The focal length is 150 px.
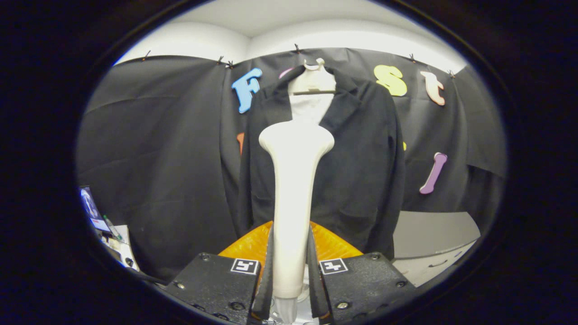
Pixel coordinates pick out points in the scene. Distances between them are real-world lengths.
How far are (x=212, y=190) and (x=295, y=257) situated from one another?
971 millimetres

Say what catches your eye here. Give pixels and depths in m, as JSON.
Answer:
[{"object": "steamer", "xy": [293, 190], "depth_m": 0.128}, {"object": "jacket", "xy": [361, 171], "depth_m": 0.292}]

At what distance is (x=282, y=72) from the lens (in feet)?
2.47

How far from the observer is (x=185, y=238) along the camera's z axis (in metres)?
0.67

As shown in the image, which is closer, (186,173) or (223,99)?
(186,173)

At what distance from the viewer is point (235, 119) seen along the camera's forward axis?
907 millimetres

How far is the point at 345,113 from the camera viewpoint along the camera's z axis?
0.28m

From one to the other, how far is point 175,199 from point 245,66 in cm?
118.3

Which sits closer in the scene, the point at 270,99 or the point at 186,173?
the point at 270,99

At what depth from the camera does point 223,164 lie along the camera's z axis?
954 mm

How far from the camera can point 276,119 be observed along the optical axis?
1.098 feet

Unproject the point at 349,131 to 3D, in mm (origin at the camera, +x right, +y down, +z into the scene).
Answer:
(120, -82, 288)

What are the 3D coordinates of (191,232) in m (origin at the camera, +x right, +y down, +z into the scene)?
(-0.715, 0.550, 0.719)

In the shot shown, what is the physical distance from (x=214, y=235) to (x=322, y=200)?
1.03 meters

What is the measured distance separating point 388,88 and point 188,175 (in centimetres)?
130.5

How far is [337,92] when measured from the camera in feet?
0.94

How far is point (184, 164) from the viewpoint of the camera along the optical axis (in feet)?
2.30
